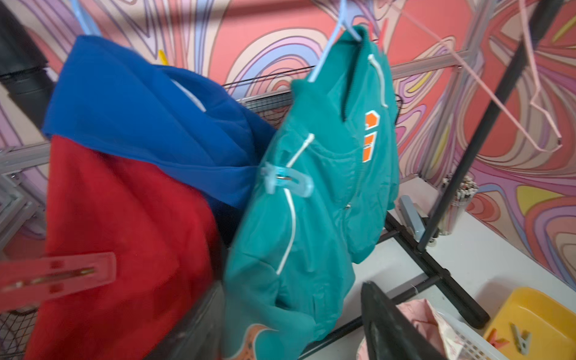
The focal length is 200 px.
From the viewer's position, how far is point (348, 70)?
0.239m

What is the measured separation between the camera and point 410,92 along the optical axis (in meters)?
0.682

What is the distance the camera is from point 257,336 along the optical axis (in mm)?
176

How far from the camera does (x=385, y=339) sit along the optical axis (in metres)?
0.069

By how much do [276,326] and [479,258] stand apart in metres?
0.742

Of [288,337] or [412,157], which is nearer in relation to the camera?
[288,337]

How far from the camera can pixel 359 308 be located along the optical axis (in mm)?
552

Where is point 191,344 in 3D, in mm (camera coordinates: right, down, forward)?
(-33, 52, 71)

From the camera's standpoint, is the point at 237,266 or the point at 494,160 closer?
the point at 237,266

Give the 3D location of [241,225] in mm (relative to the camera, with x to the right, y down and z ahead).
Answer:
(-31, 28, 137)

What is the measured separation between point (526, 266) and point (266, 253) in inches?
33.51

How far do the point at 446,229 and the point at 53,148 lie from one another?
871 mm

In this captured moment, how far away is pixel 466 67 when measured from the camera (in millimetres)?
624

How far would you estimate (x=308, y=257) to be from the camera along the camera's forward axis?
238 millimetres

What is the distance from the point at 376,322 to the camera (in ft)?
0.247

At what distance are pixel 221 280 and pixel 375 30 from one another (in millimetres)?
643

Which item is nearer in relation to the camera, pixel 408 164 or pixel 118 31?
pixel 118 31

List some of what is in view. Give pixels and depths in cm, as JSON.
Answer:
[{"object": "light blue clothespin", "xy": [286, 184], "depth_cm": 15.0}]
